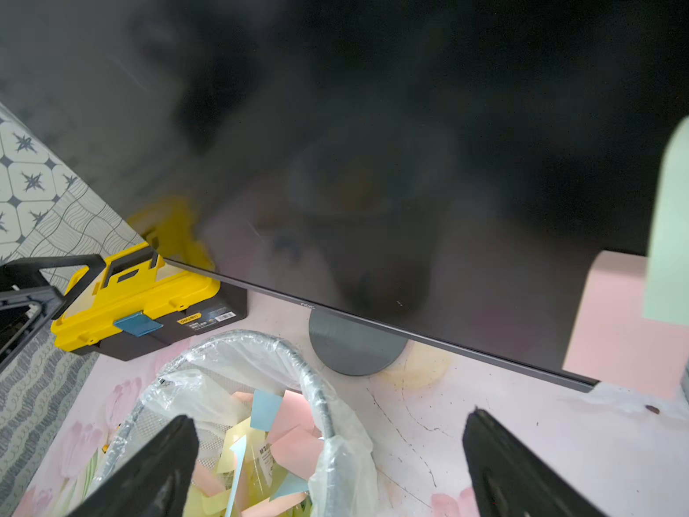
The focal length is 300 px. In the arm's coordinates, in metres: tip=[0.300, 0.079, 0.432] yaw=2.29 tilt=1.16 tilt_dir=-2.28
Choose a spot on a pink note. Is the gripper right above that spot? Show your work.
Pink note: at (297, 450)
Where the gripper would land: (419, 491)
Gap right in the picture ≈ -0.121 m
Gap up in the picture ≈ 0.030 m
Picture right, in the arm's axes = (cos(yaw), sin(yaw)) = (cos(2.29), sin(2.29)) = (-0.659, 0.752)
Picture up, in the arm's axes = (-sin(yaw), cos(yaw)) = (-0.752, -0.659)
Move = gap right × picture right + gap up × picture up = -0.121 × (-0.659, 0.752) + 0.030 × (-0.752, -0.659) = (0.057, -0.111) m
New position = tip + move = (0.300, 0.079) + (0.057, -0.111) = (0.357, -0.032) m
Length of the move = √(0.057² + (-0.111)²) = 0.125 m
Lined up (within 0.02 m)? 0.125 ≥ 0.02, so no
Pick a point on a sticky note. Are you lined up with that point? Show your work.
Sticky note: at (631, 351)
Where the gripper would land: (419, 491)
Gap right in the picture ≈ 0.148 m
Gap up in the picture ≈ 0.047 m
Picture right, in the arm's axes = (cos(yaw), sin(yaw)) = (cos(2.29), sin(2.29)) = (-0.659, 0.752)
Picture up, in the arm's axes = (-sin(yaw), cos(yaw)) = (-0.752, -0.659)
Move = gap right × picture right + gap up × picture up = 0.148 × (-0.659, 0.752) + 0.047 × (-0.752, -0.659) = (-0.133, 0.080) m
New position = tip + move = (0.300, 0.079) + (-0.133, 0.080) = (0.167, 0.159) m
Length of the move = √((-0.133)² + 0.080²) = 0.155 m
Lined up (within 0.02 m)? 0.155 ≥ 0.02, so no
